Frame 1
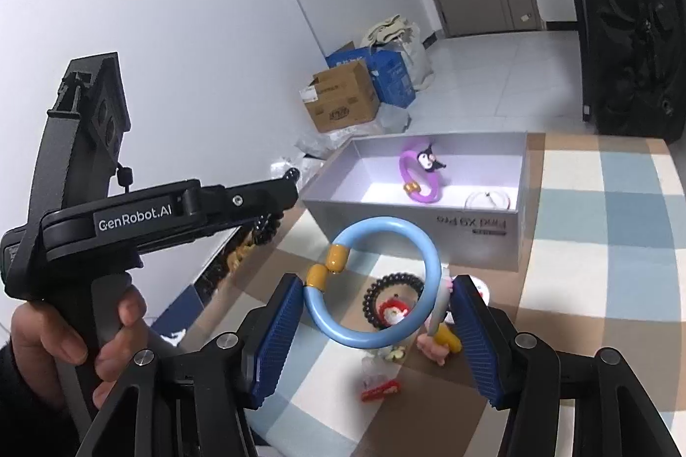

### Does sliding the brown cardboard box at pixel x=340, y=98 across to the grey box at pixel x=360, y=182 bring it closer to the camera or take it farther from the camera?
closer

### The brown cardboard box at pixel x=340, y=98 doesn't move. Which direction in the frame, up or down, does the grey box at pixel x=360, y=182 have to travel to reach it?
up

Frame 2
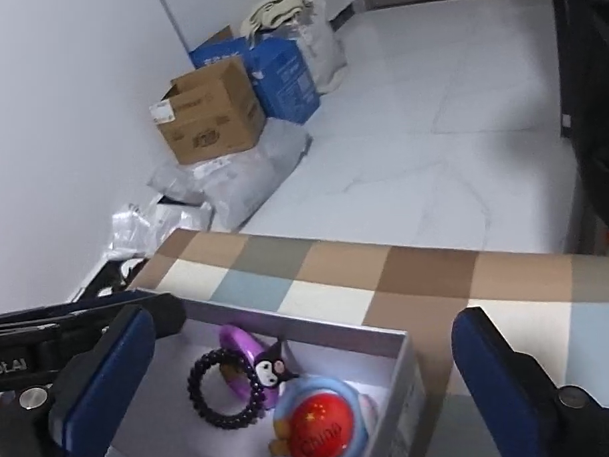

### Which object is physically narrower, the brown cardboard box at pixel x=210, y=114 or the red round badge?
red round badge

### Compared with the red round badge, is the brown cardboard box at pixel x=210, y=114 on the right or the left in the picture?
left

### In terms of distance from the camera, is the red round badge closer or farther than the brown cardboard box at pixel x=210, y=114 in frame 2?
closer

